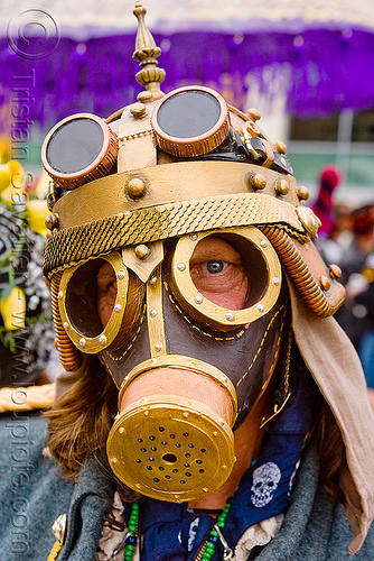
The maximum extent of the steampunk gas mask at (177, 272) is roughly 42 cm.
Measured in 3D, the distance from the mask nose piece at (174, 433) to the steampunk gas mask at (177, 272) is 13 cm.
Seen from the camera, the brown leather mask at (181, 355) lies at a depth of 68 cm.
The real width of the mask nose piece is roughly 11 cm.
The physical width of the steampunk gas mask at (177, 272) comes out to 24 cm.
